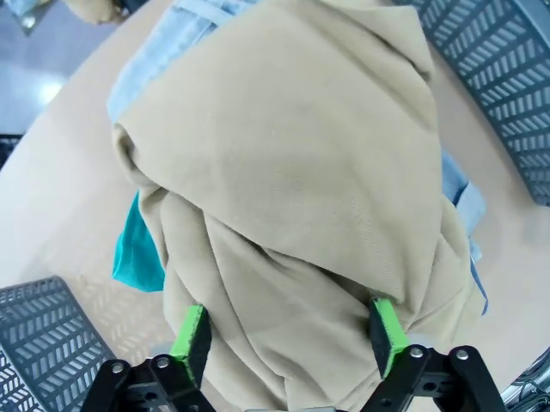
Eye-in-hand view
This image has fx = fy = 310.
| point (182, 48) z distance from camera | 20.6 centimetres |
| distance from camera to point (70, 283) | 28.7 centimetres |
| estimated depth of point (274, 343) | 13.8 centimetres |
